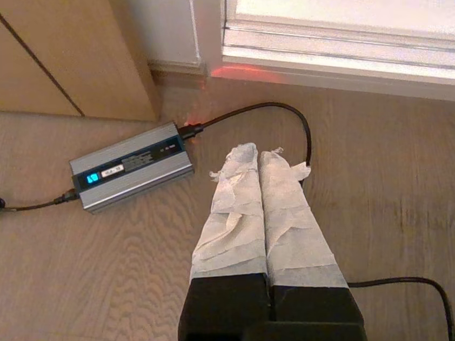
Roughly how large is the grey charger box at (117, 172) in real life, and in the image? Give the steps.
Physical size ≈ 22.6 cm
Edges: (76, 189), (184, 147)
Size in pixels = √((184 − 76)² + (189 − 147)²) = 116 px
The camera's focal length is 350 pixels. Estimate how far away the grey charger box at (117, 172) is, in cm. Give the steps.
Depth = focal length × physical size / size in pixels = 350 × 22.6 / 116 = 68.2 cm
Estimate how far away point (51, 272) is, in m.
0.704
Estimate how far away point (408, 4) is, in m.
0.786
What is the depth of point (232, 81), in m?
0.825
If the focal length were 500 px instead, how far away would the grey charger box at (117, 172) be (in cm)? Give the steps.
Depth = focal length × physical size / size in pixels = 500 × 22.6 / 116 = 97.4 cm
